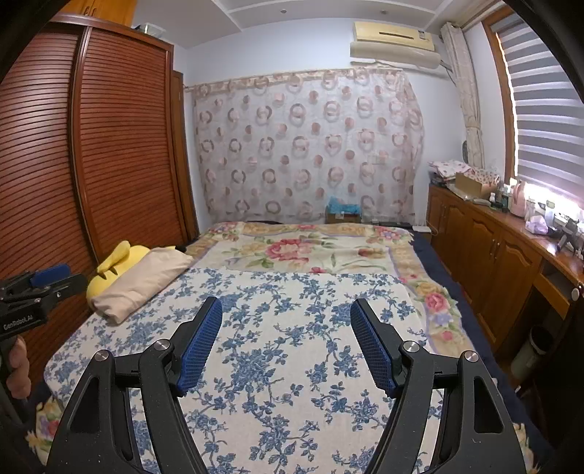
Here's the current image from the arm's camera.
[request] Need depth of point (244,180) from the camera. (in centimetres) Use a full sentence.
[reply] The camera is separated from point (244,180) by 216.6 centimetres.
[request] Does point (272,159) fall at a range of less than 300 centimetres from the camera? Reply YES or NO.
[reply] YES
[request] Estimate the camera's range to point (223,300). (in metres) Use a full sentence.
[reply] Point (223,300) sits 0.421 metres from the camera.
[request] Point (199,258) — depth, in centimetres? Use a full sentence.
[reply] From the viewpoint of this photo, point (199,258) is 109.9 centimetres away.
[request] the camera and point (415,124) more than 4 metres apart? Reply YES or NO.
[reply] NO
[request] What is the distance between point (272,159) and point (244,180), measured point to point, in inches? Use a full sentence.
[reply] Point (244,180) lies at a distance from point (272,159) of about 13.8 inches.
